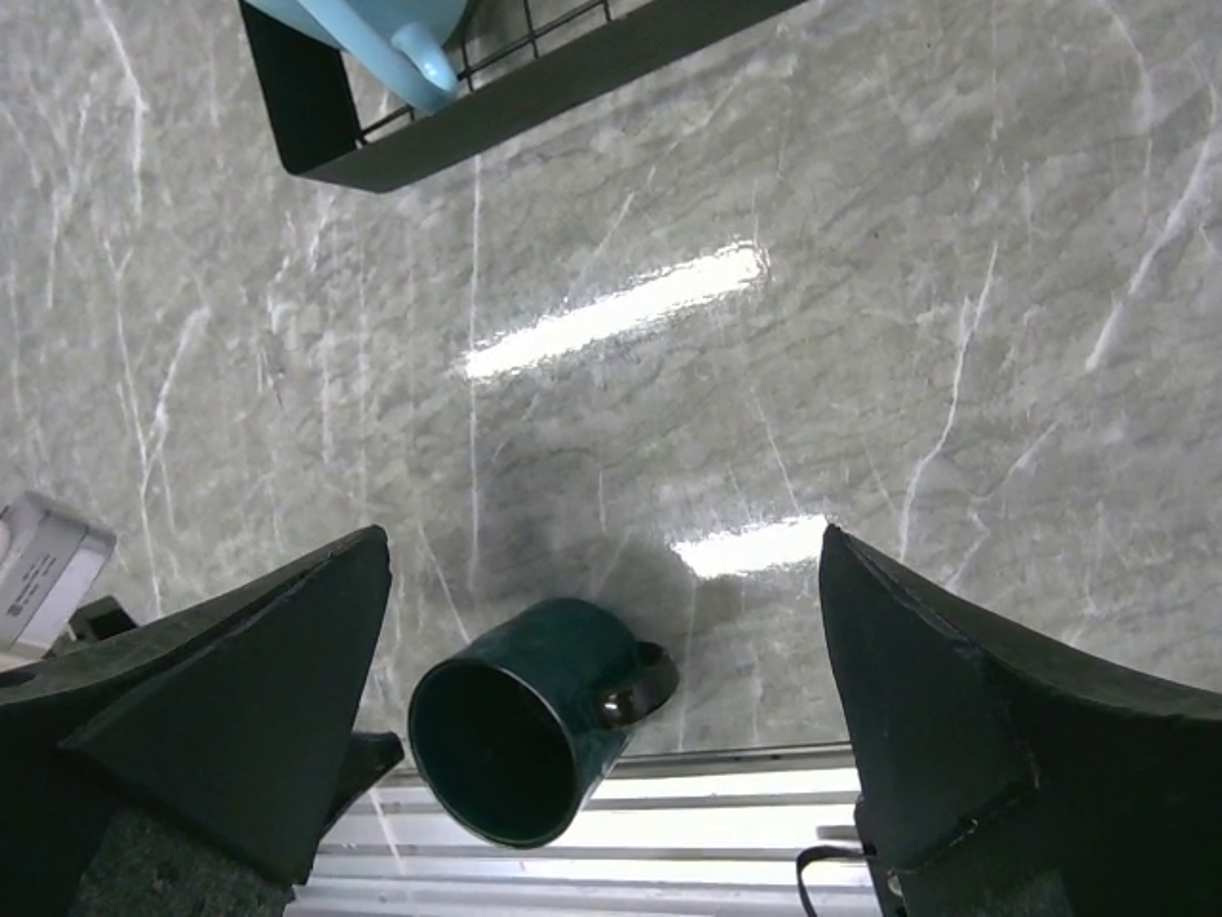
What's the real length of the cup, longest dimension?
approx. 118 mm
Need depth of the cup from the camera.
approx. 396 mm
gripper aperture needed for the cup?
approx. 83 mm
